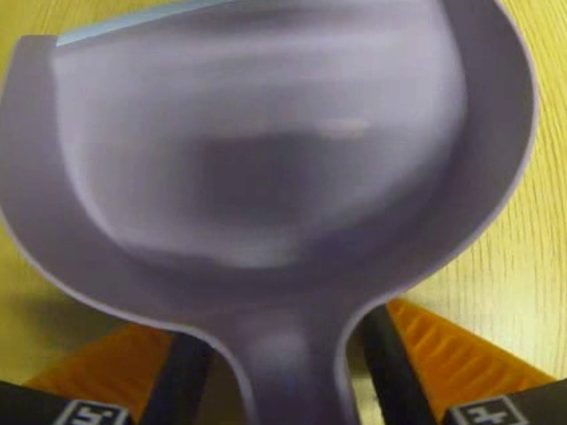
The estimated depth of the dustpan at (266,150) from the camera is 16 centimeters.
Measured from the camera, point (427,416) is 8 centimeters away.
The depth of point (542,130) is 15 centimeters.
